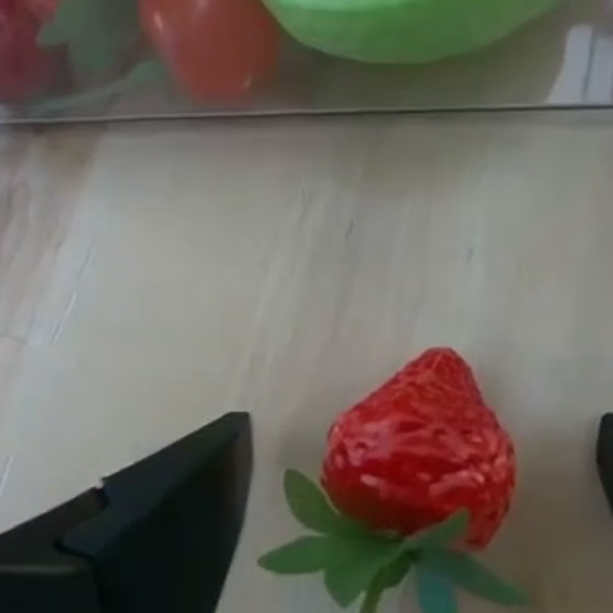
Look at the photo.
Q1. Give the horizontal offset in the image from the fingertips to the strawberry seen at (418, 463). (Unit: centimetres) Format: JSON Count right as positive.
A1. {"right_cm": -0.3}

